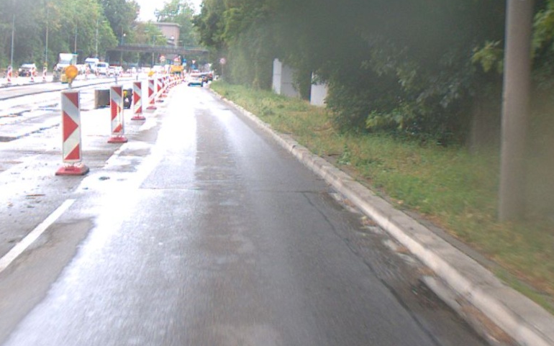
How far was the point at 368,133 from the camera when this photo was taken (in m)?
25.7

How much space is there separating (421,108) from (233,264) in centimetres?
1473

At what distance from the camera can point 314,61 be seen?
88.1ft

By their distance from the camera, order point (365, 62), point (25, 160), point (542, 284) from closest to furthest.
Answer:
1. point (542, 284)
2. point (25, 160)
3. point (365, 62)

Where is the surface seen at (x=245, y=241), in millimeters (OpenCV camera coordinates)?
(-295, 607, 11023)

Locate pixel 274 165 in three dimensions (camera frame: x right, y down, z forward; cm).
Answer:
(-5, -12, 2011)

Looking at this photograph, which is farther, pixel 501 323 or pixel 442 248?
pixel 442 248

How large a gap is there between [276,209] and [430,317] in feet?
20.0

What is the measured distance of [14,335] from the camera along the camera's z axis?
6.92m

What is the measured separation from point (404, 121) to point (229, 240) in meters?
14.2

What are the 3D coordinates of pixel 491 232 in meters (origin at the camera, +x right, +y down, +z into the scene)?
(1.94, 0.51, 10.63)

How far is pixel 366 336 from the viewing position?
7210 millimetres

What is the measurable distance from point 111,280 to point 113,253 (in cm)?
129

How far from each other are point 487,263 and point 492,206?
3101mm

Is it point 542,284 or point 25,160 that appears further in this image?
point 25,160

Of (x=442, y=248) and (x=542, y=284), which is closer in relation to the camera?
(x=542, y=284)

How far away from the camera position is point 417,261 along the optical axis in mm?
10706

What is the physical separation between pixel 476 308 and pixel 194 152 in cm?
1553

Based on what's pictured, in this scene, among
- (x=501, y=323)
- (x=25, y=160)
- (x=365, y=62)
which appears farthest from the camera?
(x=365, y=62)

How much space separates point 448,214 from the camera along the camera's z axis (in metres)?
11.9

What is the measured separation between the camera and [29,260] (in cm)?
957

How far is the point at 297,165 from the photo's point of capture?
2040cm

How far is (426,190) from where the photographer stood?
45.4ft
